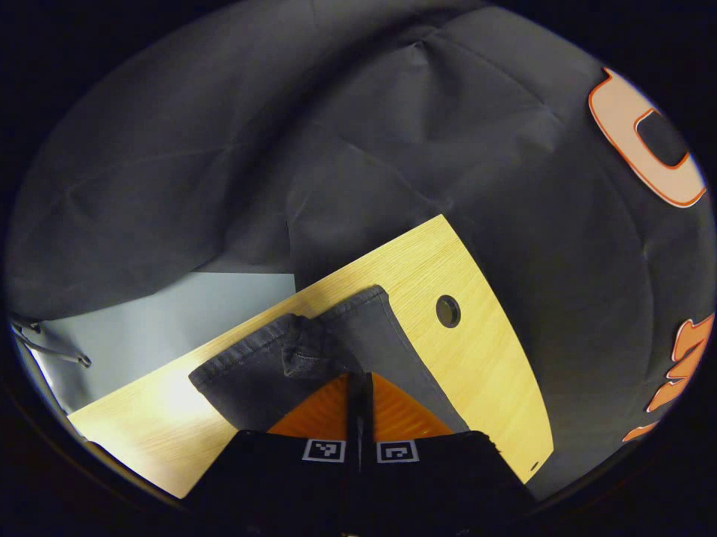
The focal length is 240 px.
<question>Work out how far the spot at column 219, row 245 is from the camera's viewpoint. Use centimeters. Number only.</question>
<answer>68.1</answer>
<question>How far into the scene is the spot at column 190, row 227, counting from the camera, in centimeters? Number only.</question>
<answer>49.2</answer>
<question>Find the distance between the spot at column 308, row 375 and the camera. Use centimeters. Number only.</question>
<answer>18.8</answer>
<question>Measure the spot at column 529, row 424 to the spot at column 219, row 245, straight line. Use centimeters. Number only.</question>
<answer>105.9</answer>
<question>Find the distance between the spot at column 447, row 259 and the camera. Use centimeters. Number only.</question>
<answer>37.2</answer>
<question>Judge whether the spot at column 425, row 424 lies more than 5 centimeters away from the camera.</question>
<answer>yes</answer>
